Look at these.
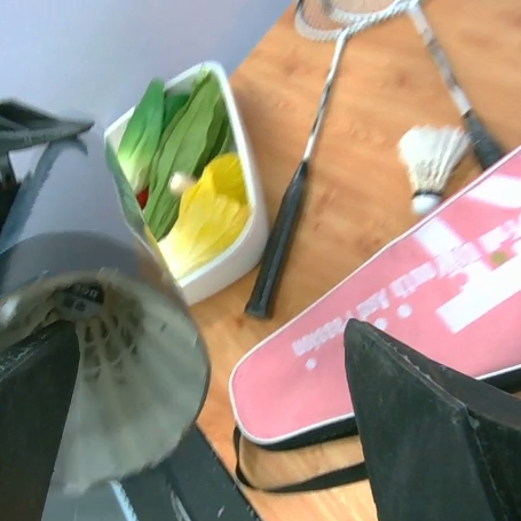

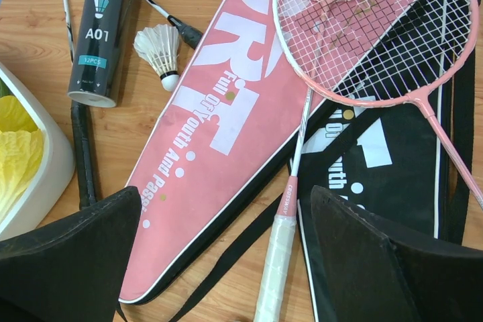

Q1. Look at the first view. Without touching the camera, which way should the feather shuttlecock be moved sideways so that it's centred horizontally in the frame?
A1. Left.

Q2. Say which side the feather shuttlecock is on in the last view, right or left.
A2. Left.

